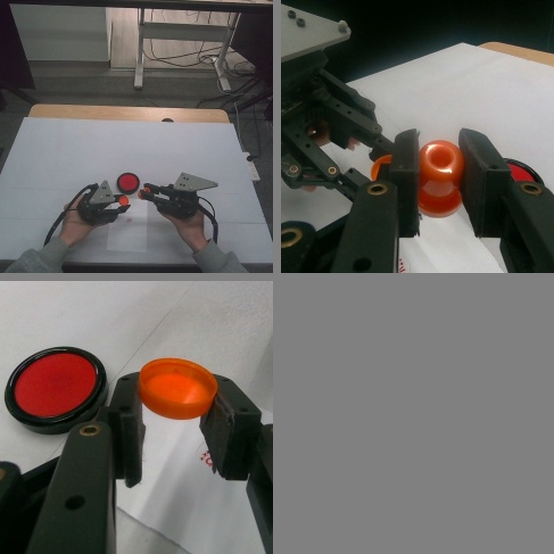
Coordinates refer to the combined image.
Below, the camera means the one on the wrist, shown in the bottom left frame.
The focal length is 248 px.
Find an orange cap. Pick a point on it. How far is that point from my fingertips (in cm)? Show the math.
Where the fingertips would meet: pixel (166, 406), depth ~ 10.8 cm
Orange cap: pixel (176, 387), depth ~ 8.1 cm
Forward = object depth - fingertip depth = 8.1 - 10.8 = -2.7 cm
Right of the fingertips ~ 0.2 cm
Down from the fingertips ~ -0.5 cm
Total distance = sqrt(forward**2 + right**2 + down**2) = sqrt((-2.7)**2 + 0.2**2 + (-0.5)**2) = 2.8 cm
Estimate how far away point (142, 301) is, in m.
0.235
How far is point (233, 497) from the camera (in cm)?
13.9
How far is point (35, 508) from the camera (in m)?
0.056
